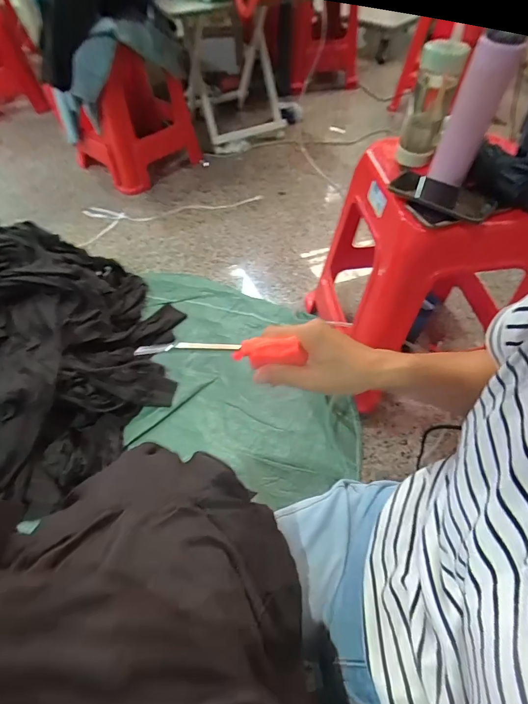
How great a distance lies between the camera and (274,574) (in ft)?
1.23

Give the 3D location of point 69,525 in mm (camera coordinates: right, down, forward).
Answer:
(-193, 172, 374)

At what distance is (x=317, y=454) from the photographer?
0.86 meters

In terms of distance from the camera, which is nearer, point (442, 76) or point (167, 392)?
point (442, 76)

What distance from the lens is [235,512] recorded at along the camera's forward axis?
383 mm

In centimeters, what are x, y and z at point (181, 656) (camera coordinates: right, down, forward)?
(-5.9, 21.9, 27.1)

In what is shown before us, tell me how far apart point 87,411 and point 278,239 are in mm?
808

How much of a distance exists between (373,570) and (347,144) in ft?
5.15

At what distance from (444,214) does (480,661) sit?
1.733ft

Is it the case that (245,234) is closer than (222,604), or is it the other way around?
(222,604)

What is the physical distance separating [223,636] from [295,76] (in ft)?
6.18

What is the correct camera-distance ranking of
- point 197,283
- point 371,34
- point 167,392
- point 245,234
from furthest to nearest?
point 371,34 > point 245,234 > point 197,283 > point 167,392

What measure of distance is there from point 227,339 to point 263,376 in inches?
27.40

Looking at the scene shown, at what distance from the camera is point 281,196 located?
4.605 ft

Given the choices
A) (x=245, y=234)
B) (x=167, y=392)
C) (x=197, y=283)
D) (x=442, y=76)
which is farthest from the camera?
(x=245, y=234)

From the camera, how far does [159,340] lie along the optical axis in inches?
41.45

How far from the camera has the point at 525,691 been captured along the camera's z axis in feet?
0.68

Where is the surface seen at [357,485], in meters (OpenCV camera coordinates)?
(0.126, 0.180, 0.506)

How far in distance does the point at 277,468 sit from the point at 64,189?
4.488ft

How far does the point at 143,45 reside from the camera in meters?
1.08

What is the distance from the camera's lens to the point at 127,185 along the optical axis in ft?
4.84

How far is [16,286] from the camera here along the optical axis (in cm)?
80.8
